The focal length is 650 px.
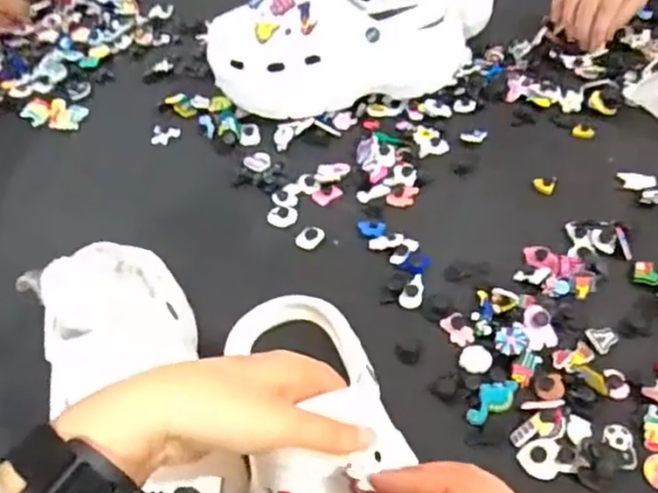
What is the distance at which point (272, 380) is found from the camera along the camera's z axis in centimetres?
32.5

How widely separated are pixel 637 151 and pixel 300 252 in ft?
1.135

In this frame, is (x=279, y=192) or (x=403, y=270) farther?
(x=279, y=192)

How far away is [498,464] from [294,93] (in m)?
0.430

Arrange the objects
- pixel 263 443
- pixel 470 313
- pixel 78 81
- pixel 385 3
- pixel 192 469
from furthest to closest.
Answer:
pixel 78 81
pixel 385 3
pixel 470 313
pixel 192 469
pixel 263 443

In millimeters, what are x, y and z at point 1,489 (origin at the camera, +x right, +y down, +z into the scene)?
(-135, 102, 270)

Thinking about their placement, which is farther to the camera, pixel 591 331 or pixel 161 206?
pixel 161 206

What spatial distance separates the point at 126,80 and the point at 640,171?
1.932 feet

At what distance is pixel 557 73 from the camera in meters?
0.741

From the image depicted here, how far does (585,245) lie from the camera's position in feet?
1.831

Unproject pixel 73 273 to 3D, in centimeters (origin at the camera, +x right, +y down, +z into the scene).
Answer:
(-15.7, 1.9, 41.7)

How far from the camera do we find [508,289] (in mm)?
531

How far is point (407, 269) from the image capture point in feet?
1.863

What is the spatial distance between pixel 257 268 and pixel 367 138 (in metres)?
0.188

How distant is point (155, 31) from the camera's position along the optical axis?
0.887 metres

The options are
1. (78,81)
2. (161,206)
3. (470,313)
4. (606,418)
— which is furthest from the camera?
(78,81)

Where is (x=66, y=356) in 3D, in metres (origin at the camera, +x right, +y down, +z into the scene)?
(-0.167, 0.072, 0.428)

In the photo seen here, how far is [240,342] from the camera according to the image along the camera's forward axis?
46.2 centimetres

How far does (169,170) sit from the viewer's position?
691 mm

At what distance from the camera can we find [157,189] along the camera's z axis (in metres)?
0.669

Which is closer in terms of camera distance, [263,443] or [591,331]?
[263,443]

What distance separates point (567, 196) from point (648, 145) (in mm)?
107

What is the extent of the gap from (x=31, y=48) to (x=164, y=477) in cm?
68.3
